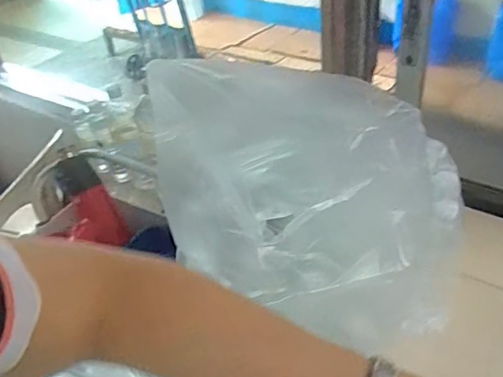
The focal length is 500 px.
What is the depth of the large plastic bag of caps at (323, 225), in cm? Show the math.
Opposite edges: (162, 204), (463, 204)
Actual size ~ 29.5 cm
Apparent size = 463 - 162 = 301 px
Depth = focal length * actual size / apparent size = 500 * 29.5 / 301 = 49.0 cm
